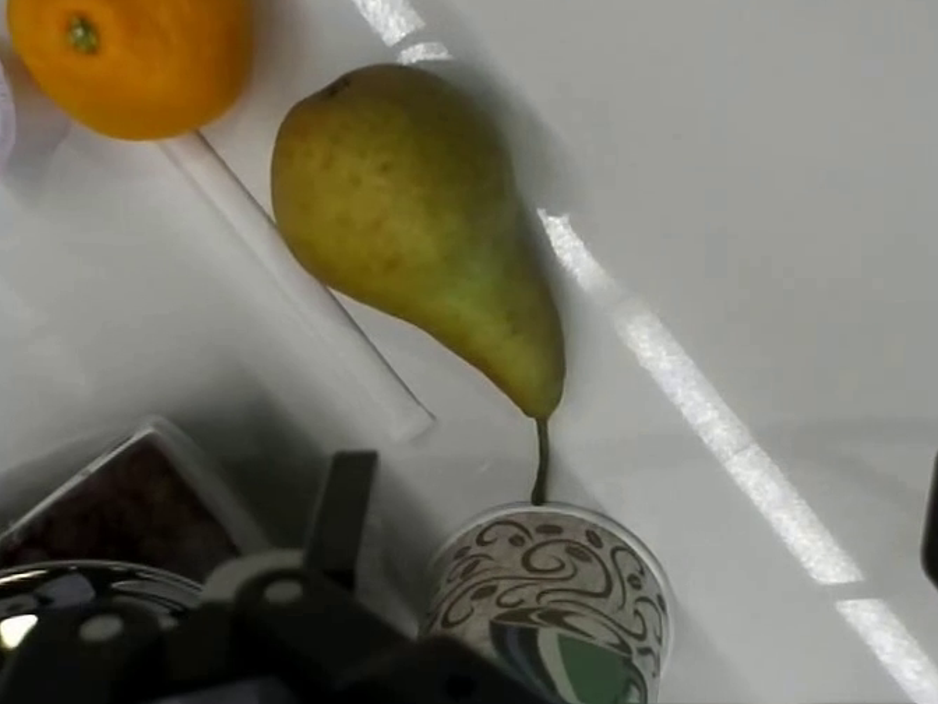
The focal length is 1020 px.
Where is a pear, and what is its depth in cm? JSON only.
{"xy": [399, 218], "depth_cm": 25.8}
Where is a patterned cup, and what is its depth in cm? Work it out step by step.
Location: (549, 581)
Endpoints: (449, 542), (665, 653)
Span in the image = √((665 − 449)² + (653 − 542)²) = 243 px
Actual span ≈ 7.6 cm
Depth = focal length × actual span / span in the image = 1020 × 7.6 / 243 = 31.9 cm
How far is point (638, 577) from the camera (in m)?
0.326
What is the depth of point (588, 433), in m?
0.330
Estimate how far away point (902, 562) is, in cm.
32.3
